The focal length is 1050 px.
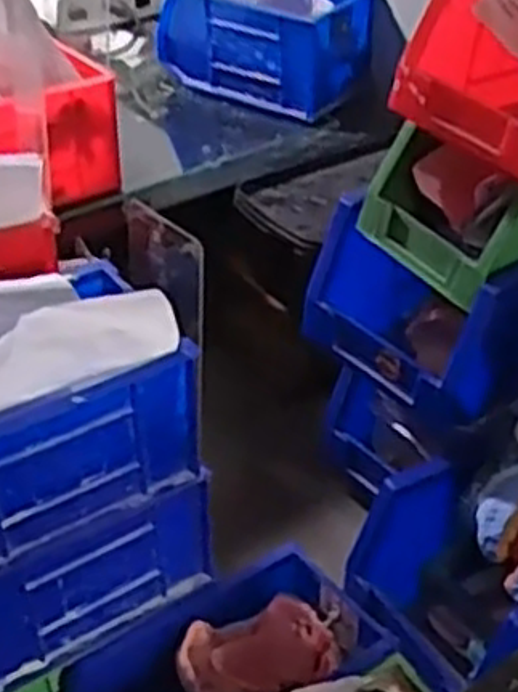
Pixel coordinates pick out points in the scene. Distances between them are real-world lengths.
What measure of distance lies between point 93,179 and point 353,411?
25.5cm

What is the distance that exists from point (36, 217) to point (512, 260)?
268 millimetres

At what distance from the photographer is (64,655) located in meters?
0.569

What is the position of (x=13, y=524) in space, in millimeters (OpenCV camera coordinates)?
(-116, 85, 501)

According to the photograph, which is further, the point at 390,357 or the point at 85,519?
the point at 390,357

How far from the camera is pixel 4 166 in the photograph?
1.892 ft

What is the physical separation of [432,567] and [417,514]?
0.049m

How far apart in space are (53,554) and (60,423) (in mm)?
83

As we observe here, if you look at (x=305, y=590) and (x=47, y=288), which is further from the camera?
(x=305, y=590)

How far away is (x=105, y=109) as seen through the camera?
30.27 inches

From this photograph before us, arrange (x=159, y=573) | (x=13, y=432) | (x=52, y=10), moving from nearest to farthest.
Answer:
(x=13, y=432) < (x=159, y=573) < (x=52, y=10)

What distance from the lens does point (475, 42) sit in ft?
1.942

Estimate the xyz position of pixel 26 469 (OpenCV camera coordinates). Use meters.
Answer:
(-0.107, 0.058, 0.492)

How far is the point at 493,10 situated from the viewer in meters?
0.576

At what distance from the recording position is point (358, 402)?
749 mm

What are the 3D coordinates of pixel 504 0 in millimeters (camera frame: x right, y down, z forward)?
(132, -183, 575)

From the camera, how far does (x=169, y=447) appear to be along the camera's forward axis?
53.7 centimetres

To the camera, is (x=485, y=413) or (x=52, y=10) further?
(x=52, y=10)

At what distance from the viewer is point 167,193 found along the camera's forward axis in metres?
0.812

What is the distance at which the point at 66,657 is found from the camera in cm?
56.9

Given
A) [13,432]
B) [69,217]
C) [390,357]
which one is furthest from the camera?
[69,217]

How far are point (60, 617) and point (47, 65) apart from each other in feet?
1.331

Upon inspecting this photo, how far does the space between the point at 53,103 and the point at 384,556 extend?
37.6 cm
